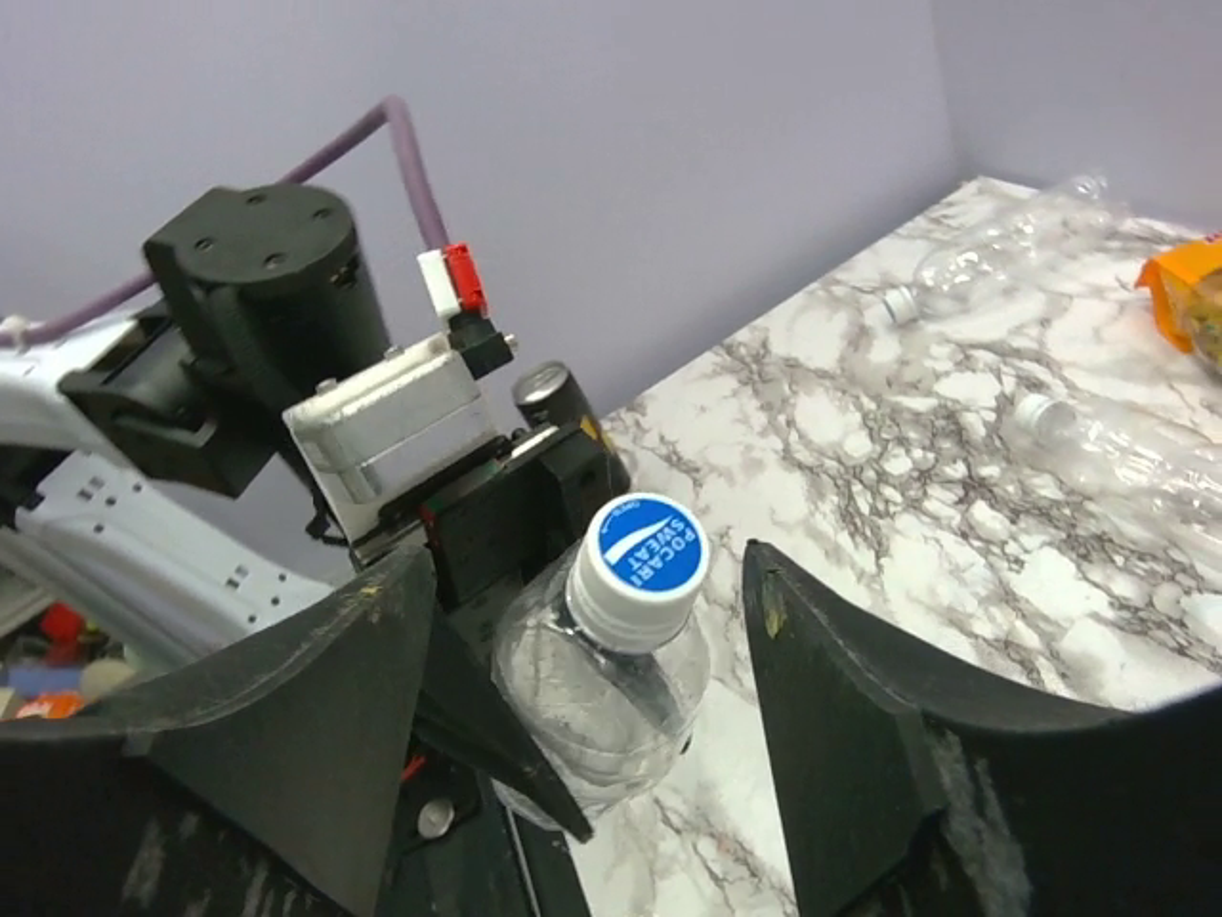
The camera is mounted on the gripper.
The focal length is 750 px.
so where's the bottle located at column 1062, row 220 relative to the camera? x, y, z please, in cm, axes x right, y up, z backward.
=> (39.8, 21.5, -66.1)
